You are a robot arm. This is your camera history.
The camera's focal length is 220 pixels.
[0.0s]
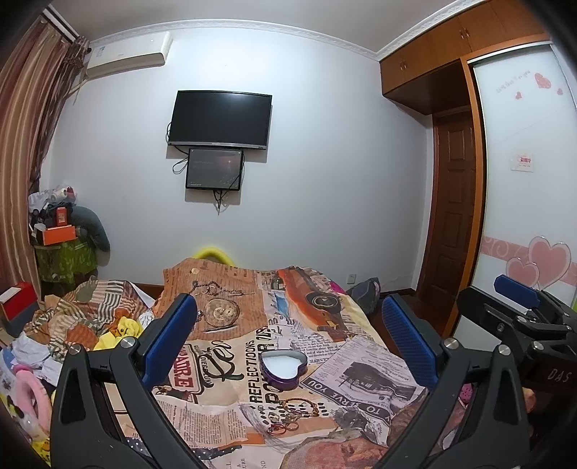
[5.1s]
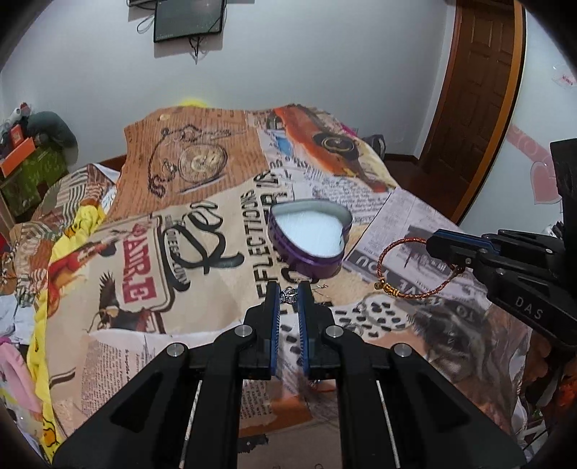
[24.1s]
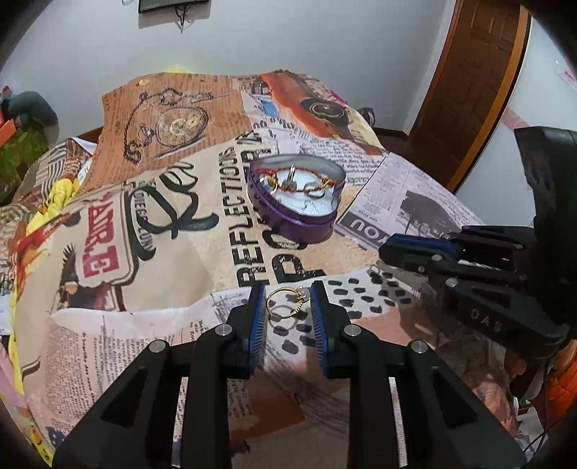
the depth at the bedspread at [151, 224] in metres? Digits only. 0.20
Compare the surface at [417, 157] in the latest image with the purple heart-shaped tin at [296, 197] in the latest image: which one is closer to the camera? purple heart-shaped tin at [296, 197] in the latest image
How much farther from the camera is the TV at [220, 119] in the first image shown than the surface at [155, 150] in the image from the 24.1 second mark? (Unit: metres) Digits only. 0.99
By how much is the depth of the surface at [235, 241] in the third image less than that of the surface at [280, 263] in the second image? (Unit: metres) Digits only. 0.06
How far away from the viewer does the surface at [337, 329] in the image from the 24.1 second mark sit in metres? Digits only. 0.08
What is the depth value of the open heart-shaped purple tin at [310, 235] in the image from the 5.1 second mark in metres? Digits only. 0.25
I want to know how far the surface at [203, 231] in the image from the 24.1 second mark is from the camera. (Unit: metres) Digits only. 0.18
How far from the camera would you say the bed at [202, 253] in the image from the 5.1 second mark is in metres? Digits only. 0.25
